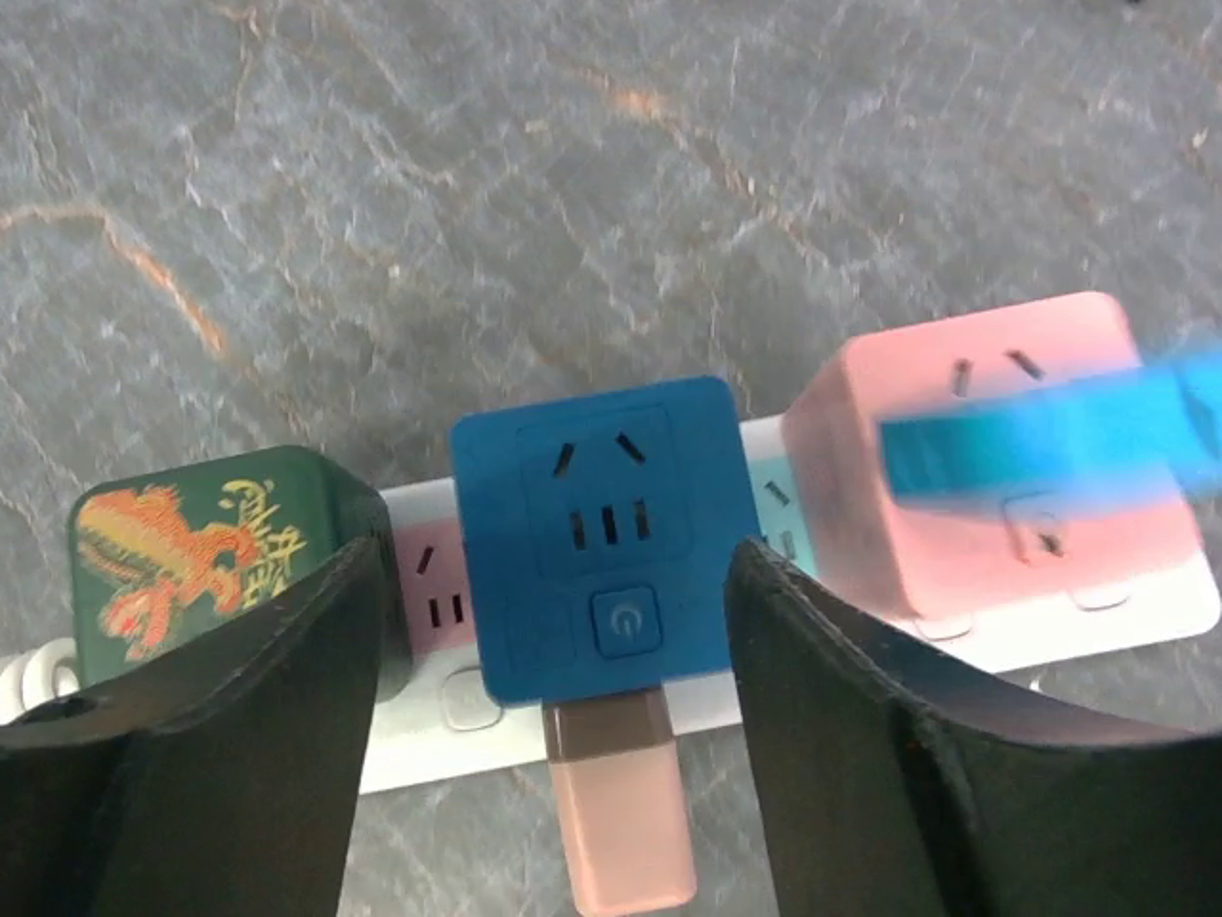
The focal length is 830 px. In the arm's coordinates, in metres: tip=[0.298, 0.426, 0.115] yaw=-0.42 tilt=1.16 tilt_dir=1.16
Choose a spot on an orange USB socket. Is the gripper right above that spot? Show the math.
Orange USB socket: at (611, 744)
Going straight down, the gripper lands at: (558, 565)
Gap right in the image ~ 0.010 m
Gap up in the image ~ -0.035 m
Image right, in the arm's axes = (cos(yaw), sin(yaw)) = (cos(-0.42), sin(-0.42)) = (0.913, -0.408)
Image up, in the arm's axes = (-sin(yaw), cos(yaw)) = (0.408, 0.913)
Move = gap right * image right + gap up * image up = 0.010 * (0.913, -0.408) + (-0.035) * (0.408, 0.913) = (-0.005, -0.036) m
Target = tip + move = (0.298, 0.426) + (-0.005, -0.036) = (0.293, 0.390) m
Distance to move = sqrt((-0.005)**2 + (-0.036)**2) = 0.036 m
Lined up (within 0.02 m)? 0.036 >= 0.02, so no
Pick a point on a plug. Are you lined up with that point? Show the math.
Plug: at (606, 501)
Going straight down, the gripper lands at: (558, 565)
Gap right in the image ~ 0.010 m
Gap up in the image ~ 0.012 m
Image right, in the arm's axes = (cos(yaw), sin(yaw)) = (cos(-0.42), sin(-0.42)) = (0.913, -0.408)
Image up, in the arm's axes = (-sin(yaw), cos(yaw)) = (0.408, 0.913)
Move = gap right * image right + gap up * image up = 0.010 * (0.913, -0.408) + 0.012 * (0.408, 0.913) = (0.014, 0.007) m
Target = tip + move = (0.298, 0.426) + (0.014, 0.007) = (0.312, 0.433) m
Distance to move = sqrt(0.014**2 + 0.007**2) = 0.016 m
Lined up (within 0.02 m)? 0.016 < 0.02, so yes
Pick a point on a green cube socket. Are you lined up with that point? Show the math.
Green cube socket: at (201, 535)
Going straight down, the gripper lands at: (558, 565)
Gap right in the image ~ -0.073 m
Gap up in the image ~ 0.006 m
Image right, in the arm's axes = (cos(yaw), sin(yaw)) = (cos(-0.42), sin(-0.42)) = (0.913, -0.408)
Image up, in the arm's axes = (-sin(yaw), cos(yaw)) = (0.408, 0.913)
Move = gap right * image right + gap up * image up = -0.073 * (0.913, -0.408) + 0.006 * (0.408, 0.913) = (-0.064, 0.035) m
Target = tip + move = (0.298, 0.426) + (-0.064, 0.035) = (0.234, 0.461) m
Distance to move = sqrt((-0.064)**2 + 0.035**2) = 0.073 m
Lined up (within 0.02 m)? 0.073 >= 0.02, so no
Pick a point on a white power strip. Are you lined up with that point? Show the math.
White power strip: at (447, 736)
Going straight down, the gripper lands at: (558, 565)
Gap right in the image ~ -0.031 m
Gap up in the image ~ -0.036 m
Image right, in the arm's axes = (cos(yaw), sin(yaw)) = (cos(-0.42), sin(-0.42)) = (0.913, -0.408)
Image up, in the arm's axes = (-sin(yaw), cos(yaw)) = (0.408, 0.913)
Move = gap right * image right + gap up * image up = -0.031 * (0.913, -0.408) + (-0.036) * (0.408, 0.913) = (-0.043, -0.020) m
Target = tip + move = (0.298, 0.426) + (-0.043, -0.020) = (0.255, 0.406) m
Distance to move = sqrt((-0.043)**2 + (-0.020)**2) = 0.047 m
Lined up (within 0.02 m)? 0.047 >= 0.02, so no
